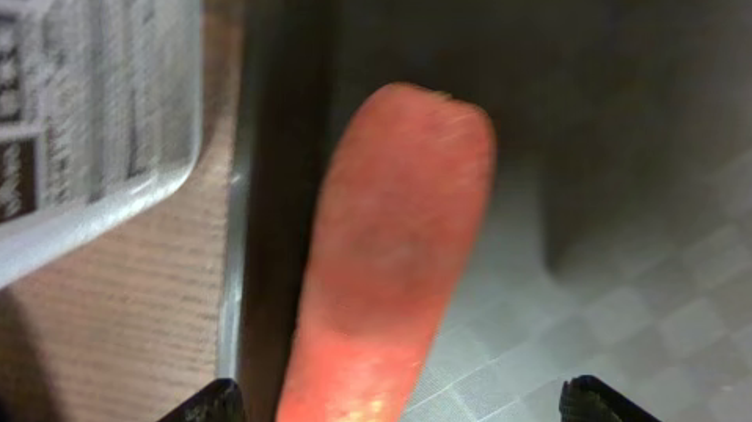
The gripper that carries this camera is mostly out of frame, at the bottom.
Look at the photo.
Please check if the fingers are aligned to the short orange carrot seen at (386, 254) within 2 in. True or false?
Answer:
true
